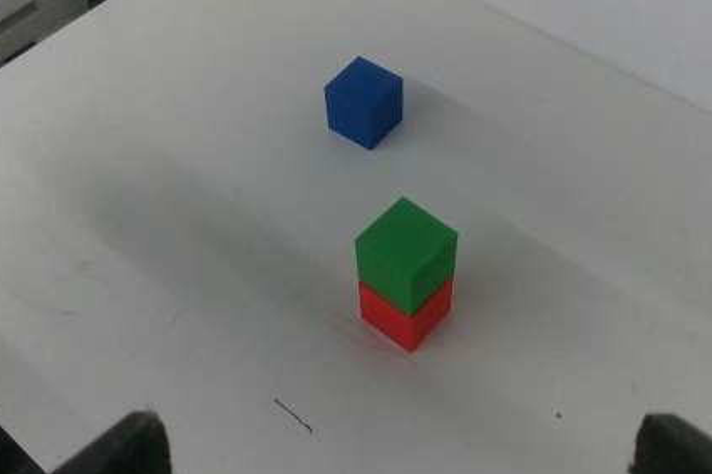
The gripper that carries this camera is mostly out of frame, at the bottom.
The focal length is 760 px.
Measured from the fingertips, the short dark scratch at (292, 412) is 43.3 centimeters away.
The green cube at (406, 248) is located 37.1 centimeters from the end effector's fingertips.
